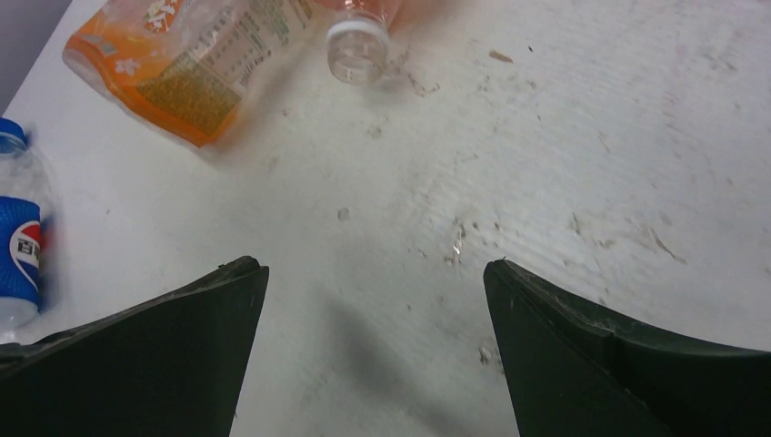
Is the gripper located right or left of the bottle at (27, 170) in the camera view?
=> Right
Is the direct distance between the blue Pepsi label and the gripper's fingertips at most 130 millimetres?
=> No
